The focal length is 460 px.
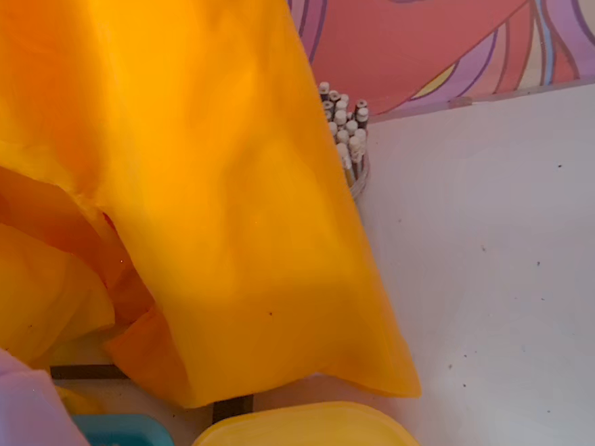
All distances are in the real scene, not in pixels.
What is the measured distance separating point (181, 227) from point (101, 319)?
11.85 inches

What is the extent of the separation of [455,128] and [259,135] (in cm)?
44.4

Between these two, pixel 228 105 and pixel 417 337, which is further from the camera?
pixel 417 337

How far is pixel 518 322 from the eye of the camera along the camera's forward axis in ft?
1.395

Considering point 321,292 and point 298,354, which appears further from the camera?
point 298,354

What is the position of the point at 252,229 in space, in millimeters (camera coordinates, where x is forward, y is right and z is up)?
(198, -21, -2)

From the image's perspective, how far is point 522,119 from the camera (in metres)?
0.557

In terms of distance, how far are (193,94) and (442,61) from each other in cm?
48.6

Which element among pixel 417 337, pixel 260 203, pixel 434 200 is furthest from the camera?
pixel 434 200

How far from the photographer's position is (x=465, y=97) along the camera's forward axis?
1.975ft

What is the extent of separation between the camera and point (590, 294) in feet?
1.424

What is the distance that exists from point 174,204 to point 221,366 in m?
0.139

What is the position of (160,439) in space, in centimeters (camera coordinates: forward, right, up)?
(29.1, -9.1, -13.5)

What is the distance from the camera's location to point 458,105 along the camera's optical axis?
595 millimetres

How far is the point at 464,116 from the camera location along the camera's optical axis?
1.884 feet

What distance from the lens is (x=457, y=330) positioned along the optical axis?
0.425 meters

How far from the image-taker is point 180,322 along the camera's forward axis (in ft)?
0.851

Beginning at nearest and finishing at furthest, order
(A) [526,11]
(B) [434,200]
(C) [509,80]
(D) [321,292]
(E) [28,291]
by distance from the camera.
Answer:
(D) [321,292] → (E) [28,291] → (B) [434,200] → (A) [526,11] → (C) [509,80]

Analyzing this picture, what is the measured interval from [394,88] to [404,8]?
91 mm

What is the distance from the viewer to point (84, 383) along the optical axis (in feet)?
1.396

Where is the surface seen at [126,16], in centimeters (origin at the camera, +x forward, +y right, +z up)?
(13.2, -5.2, 6.0)

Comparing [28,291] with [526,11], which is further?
[526,11]

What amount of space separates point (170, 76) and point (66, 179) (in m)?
0.174
